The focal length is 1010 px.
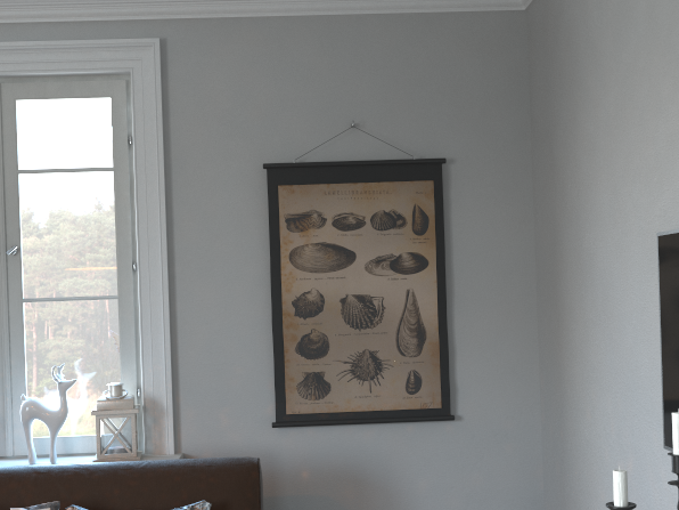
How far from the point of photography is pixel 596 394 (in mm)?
3588

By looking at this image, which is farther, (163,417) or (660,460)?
(163,417)

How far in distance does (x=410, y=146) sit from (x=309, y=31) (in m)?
0.67

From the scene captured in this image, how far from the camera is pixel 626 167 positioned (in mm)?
3218

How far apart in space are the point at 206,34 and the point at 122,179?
0.73 m

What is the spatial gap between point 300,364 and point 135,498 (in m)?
0.97

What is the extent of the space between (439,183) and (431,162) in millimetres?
95

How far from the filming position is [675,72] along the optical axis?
2799 millimetres

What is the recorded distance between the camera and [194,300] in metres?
4.36

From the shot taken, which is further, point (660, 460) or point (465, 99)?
point (465, 99)

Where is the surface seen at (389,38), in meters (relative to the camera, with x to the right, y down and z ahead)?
(0.22, -0.94, 4.45)

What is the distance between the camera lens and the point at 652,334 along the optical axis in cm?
302

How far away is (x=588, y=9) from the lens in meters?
3.58

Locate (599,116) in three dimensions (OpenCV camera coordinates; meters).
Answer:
(0.89, -0.47, 3.48)

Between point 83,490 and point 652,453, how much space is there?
6.65 feet

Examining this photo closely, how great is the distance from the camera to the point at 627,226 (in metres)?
3.22

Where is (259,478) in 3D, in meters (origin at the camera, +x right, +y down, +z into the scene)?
(-0.30, 0.84, 3.77)

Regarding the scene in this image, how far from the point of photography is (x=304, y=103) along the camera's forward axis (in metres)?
4.43

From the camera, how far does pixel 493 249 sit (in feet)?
14.5

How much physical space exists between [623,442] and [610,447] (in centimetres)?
15

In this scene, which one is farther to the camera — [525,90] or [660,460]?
[525,90]
